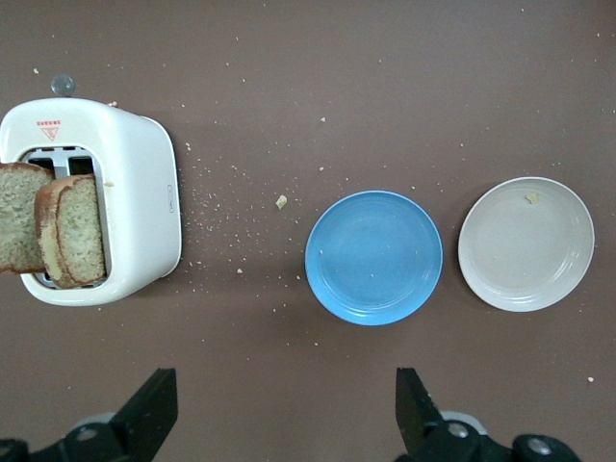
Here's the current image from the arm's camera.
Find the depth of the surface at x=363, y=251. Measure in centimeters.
55.3 cm

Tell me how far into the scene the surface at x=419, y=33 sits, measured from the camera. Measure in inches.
20.4 in

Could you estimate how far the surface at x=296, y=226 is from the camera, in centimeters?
55.4 cm

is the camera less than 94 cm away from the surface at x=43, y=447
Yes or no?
yes

